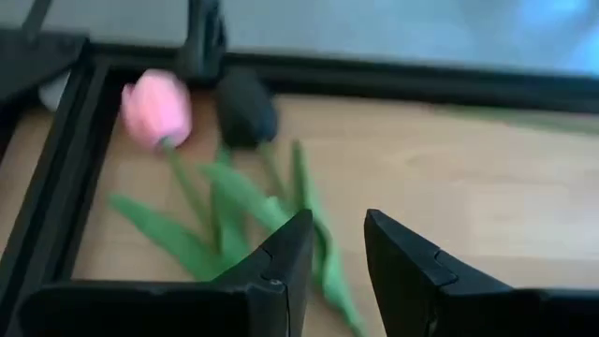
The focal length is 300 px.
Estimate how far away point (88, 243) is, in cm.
17.1
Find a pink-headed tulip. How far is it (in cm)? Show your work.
Pixel: (158, 108)
Edge pixels: (156, 69), (156, 148)
Size in pixels = 148 - 69 = 79 px
Actual size ~ 5.0 cm
Distance from the camera = focal length * actual size / size in pixels = 300 * 5.0 / 79 = 19.0 cm
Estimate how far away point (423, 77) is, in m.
0.211
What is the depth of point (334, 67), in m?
0.210
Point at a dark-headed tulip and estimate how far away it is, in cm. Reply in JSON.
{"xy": [244, 110], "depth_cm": 18.7}
